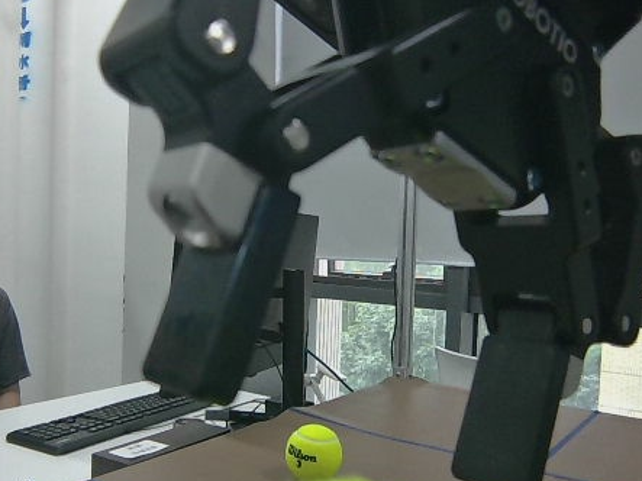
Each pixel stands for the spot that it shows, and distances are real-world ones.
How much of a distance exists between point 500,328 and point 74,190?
250.1 cm

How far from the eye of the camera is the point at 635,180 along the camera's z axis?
0.176m

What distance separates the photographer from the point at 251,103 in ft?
0.364

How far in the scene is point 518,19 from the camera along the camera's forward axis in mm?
147

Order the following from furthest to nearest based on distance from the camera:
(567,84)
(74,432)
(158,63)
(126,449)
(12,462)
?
(74,432) > (12,462) > (126,449) > (567,84) > (158,63)

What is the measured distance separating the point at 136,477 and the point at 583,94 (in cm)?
75.1

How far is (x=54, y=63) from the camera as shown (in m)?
2.491

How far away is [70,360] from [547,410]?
8.400ft

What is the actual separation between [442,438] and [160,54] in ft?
3.205

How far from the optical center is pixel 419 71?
0.127 meters

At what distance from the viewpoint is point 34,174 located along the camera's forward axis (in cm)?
244.2

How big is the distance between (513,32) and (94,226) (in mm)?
2441

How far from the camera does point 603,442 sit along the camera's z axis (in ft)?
3.334

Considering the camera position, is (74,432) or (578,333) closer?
(578,333)

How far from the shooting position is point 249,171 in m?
0.112

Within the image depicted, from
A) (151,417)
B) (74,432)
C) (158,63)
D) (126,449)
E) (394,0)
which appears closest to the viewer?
(158,63)

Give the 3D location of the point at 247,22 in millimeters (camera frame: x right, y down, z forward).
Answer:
(-12, -35, 109)

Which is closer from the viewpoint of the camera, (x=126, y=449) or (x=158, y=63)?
(x=158, y=63)

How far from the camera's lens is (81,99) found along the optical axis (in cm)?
246.6

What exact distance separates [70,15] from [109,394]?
5.176 feet

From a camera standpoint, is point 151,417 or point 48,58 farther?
point 48,58

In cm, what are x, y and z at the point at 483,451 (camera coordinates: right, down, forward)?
(4.1, 5.3, 17.0)

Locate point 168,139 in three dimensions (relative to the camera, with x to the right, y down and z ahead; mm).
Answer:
(-26, -17, 114)
